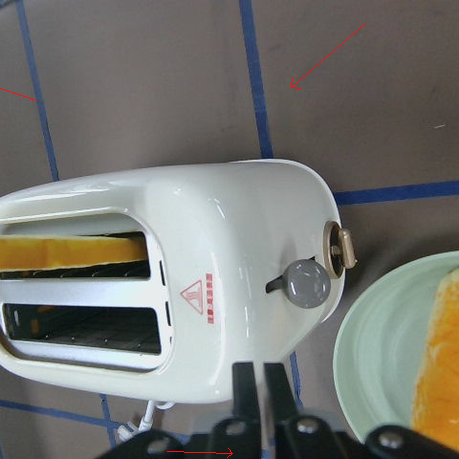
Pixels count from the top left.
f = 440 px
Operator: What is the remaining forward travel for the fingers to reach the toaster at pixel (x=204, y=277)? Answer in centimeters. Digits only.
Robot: 5.4
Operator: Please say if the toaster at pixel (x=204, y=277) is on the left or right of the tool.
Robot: left
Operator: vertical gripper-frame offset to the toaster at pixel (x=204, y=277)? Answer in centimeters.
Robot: up 3.1
